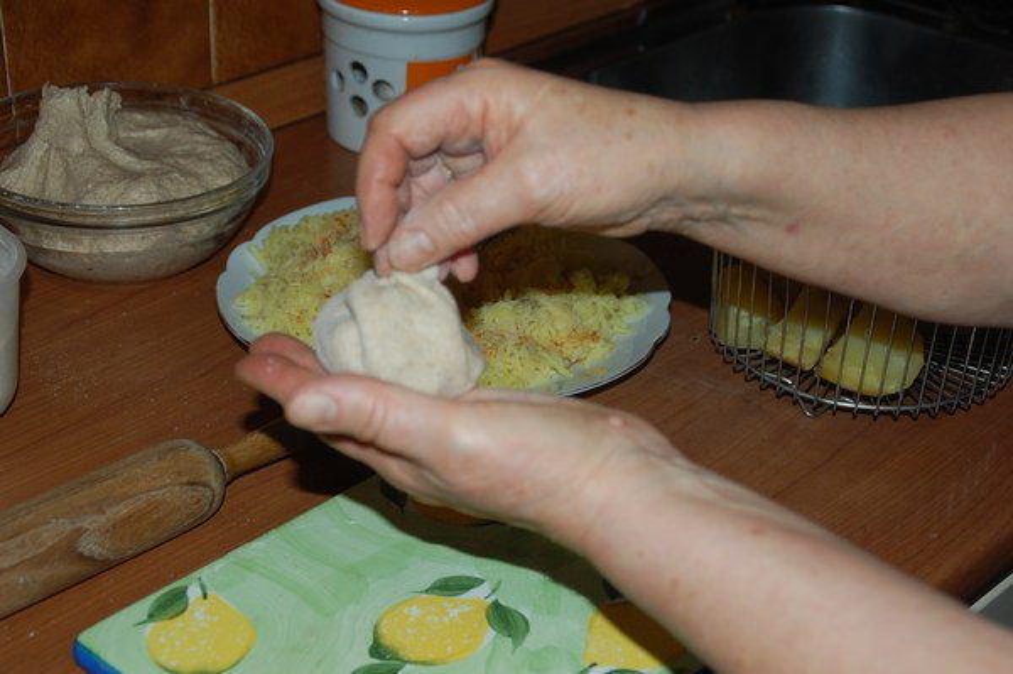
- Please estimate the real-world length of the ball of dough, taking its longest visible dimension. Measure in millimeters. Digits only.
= 74
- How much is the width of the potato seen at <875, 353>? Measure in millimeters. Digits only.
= 57
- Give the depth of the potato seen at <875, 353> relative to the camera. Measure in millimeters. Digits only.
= 1067
